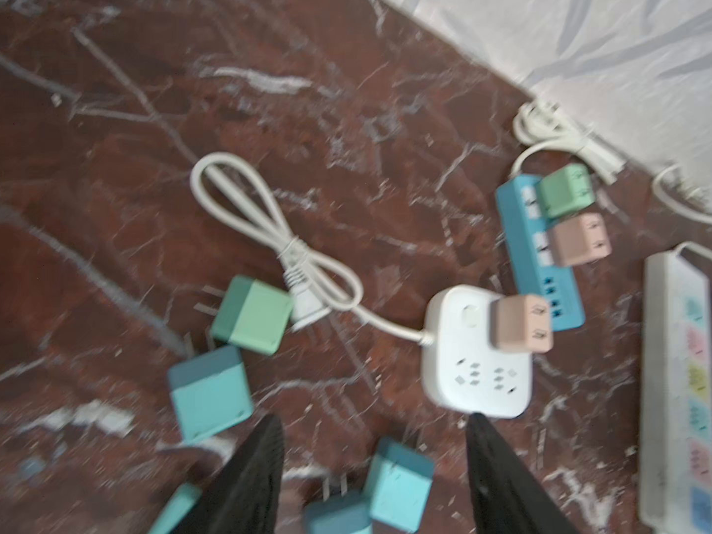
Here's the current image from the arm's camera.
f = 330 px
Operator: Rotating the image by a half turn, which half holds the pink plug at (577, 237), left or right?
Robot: Left
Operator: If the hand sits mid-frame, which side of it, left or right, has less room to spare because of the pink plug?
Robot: Right
